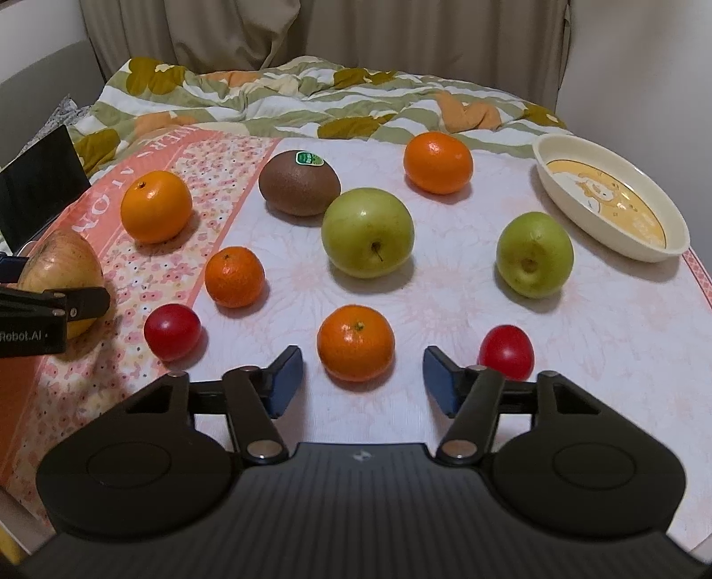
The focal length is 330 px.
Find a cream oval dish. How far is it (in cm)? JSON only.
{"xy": [610, 195], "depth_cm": 28.6}
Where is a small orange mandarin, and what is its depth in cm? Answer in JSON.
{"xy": [356, 342], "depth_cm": 14.6}
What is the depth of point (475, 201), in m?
0.265
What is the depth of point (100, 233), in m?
0.229
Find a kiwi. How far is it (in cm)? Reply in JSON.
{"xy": [301, 181], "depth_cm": 22.0}
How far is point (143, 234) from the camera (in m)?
0.202
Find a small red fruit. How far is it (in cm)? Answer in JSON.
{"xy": [507, 352], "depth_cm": 14.9}
